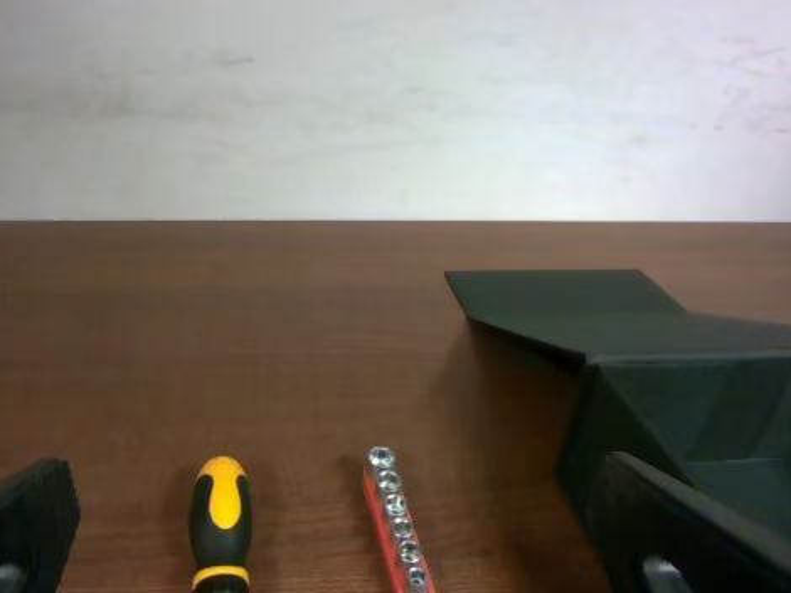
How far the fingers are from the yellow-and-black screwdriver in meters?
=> That's about 0.183 metres.
